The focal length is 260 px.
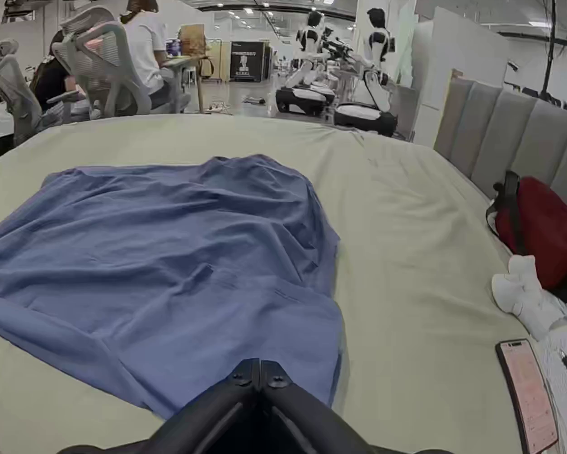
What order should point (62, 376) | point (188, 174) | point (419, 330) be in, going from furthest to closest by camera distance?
point (188, 174)
point (419, 330)
point (62, 376)

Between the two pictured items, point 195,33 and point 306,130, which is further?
point 195,33

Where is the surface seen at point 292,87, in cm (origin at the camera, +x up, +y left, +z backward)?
(199.0, -15.4, -335.4)

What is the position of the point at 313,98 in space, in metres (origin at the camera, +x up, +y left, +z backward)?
(1.751, -0.431, -3.252)

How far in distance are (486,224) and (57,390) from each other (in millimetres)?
796

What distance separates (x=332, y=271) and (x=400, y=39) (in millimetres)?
3637

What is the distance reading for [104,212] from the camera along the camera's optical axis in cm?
34.2

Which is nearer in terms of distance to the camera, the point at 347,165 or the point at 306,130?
the point at 347,165

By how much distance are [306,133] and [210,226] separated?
0.617m

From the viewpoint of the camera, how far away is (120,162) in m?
0.543

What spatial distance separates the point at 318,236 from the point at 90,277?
304mm

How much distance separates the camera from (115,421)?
0.468 ft

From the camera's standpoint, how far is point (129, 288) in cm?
24.8

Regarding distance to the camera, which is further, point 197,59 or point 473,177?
point 197,59

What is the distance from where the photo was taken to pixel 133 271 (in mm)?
258

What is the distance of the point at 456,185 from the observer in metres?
0.654

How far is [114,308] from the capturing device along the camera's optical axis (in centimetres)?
22.5

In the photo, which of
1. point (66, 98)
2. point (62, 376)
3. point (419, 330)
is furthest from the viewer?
point (66, 98)

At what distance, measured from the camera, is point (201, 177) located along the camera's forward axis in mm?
455

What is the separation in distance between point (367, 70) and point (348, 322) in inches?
112.74

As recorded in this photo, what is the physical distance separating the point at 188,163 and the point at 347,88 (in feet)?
11.909

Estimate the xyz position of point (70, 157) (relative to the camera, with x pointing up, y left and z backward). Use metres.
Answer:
(0.224, 0.624, -0.575)

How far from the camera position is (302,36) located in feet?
9.380
